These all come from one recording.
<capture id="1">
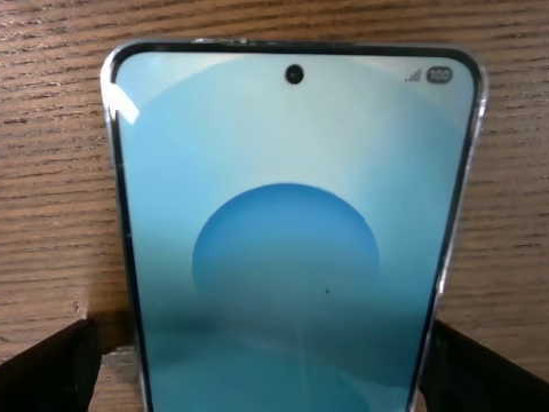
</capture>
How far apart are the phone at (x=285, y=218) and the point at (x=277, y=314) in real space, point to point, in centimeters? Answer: 2.4 centimeters
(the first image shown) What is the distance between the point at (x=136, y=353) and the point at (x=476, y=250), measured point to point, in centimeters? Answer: 8.9 centimeters
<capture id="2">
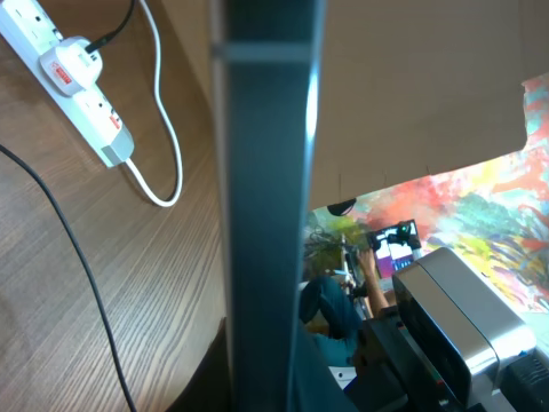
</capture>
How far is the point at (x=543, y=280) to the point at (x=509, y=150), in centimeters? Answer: 242.0 centimeters
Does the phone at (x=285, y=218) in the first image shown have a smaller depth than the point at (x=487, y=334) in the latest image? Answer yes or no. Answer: Yes
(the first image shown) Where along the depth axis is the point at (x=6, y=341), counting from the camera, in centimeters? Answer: 9.8 centimeters
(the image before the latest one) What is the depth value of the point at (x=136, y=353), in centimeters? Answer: 9.1 centimeters
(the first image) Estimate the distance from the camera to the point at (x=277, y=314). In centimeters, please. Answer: 8.6 centimeters
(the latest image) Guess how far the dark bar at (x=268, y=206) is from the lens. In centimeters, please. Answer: 4.7 centimeters
